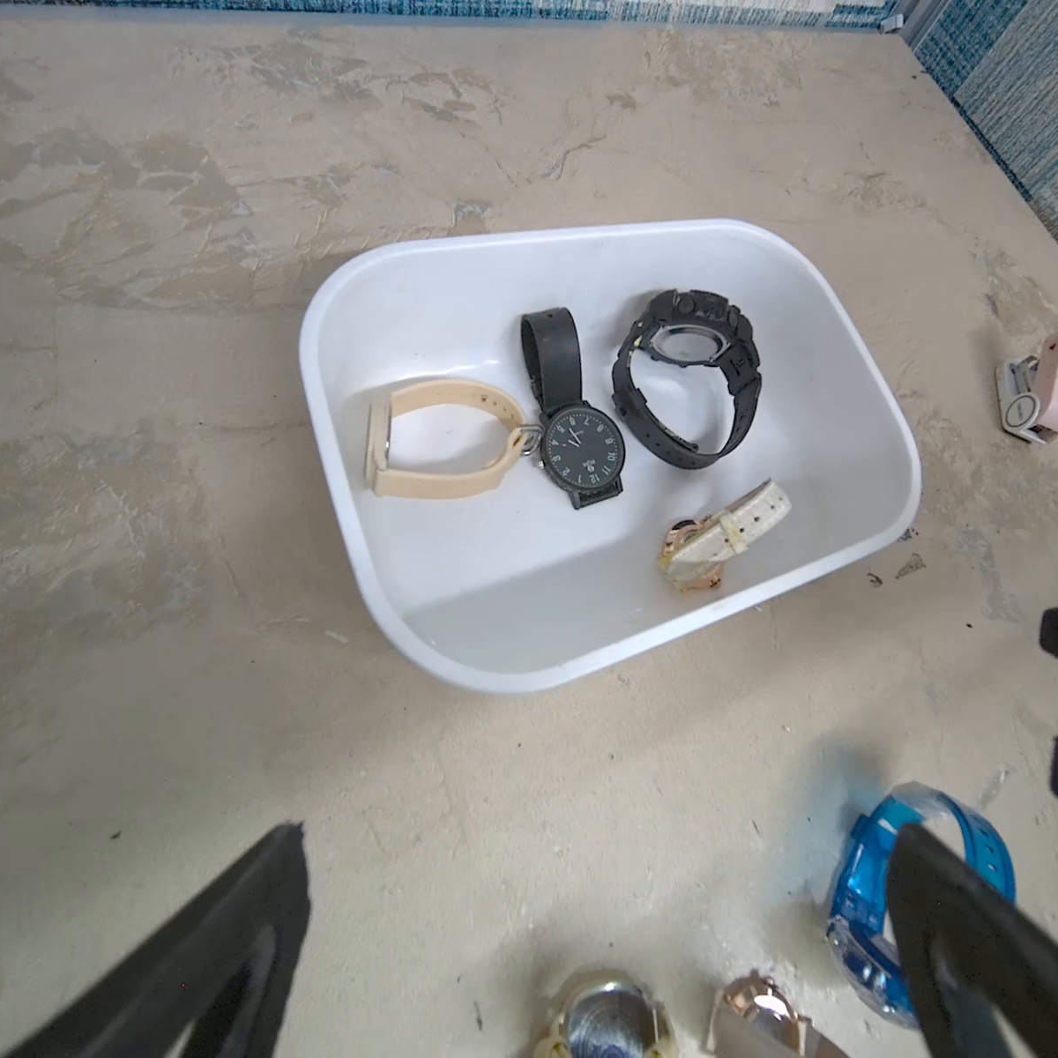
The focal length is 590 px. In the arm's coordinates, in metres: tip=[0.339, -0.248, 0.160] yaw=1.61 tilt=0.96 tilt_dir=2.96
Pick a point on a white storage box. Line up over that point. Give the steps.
White storage box: at (515, 589)
Going straight down, the gripper lands at: (485, 836)
Error right in the picture ≈ 0.003 m
Error up in the picture ≈ 0.087 m
Picture right, in the arm's axes = (cos(yaw), sin(yaw)) = (cos(1.61), sin(1.61)) = (-0.039, 0.999)
Picture up, in the arm's axes = (-sin(yaw), cos(yaw)) = (-0.999, -0.039)
Move = error right × picture right + error up × picture up = 0.003 × (-0.039, 0.999) + 0.087 × (-0.999, -0.039) = (-0.087, 0.000) m
New position = tip + move = (0.339, -0.248) + (-0.087, 0.000) = (0.252, -0.248) m
Length of the move = √((-0.087)² + 0.000²) = 0.087 m
Lined up to begin with (within 0.02 m)? 0.087 ≥ 0.02, so no
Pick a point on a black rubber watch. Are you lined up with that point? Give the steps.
Black rubber watch: at (691, 328)
Going straight down, the gripper lands at: (485, 836)
Error right in the picture ≈ 0.075 m
Error up in the picture ≈ 0.206 m
Picture right, in the arm's axes = (cos(yaw), sin(yaw)) = (cos(1.61), sin(1.61)) = (-0.039, 0.999)
Picture up, in the arm's axes = (-sin(yaw), cos(yaw)) = (-0.999, -0.039)
Move = error right × picture right + error up × picture up = 0.075 × (-0.039, 0.999) + 0.206 × (-0.999, -0.039) = (-0.209, 0.067) m
New position = tip + move = (0.339, -0.248) + (-0.209, 0.067) = (0.130, -0.181) m
Length of the move = √((-0.209)² + 0.067²) = 0.219 m
Lined up (within 0.02 m)? 0.219 ≥ 0.02, so no
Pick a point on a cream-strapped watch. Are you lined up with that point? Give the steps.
Cream-strapped watch: at (450, 391)
Going straight down, the gripper lands at: (485, 836)
Error right in the picture ≈ -0.033 m
Error up in the picture ≈ 0.165 m
Picture right, in the arm's axes = (cos(yaw), sin(yaw)) = (cos(1.61), sin(1.61)) = (-0.039, 0.999)
Picture up, in the arm's axes = (-sin(yaw), cos(yaw)) = (-0.999, -0.039)
Move = error right × picture right + error up × picture up = -0.033 × (-0.039, 0.999) + 0.165 × (-0.999, -0.039) = (-0.164, -0.039) m
New position = tip + move = (0.339, -0.248) + (-0.164, -0.039) = (0.175, -0.287) m
Length of the move = √((-0.164)² + (-0.039)²) = 0.169 m
Lined up (within 0.02 m)? 0.169 ≥ 0.02, so no
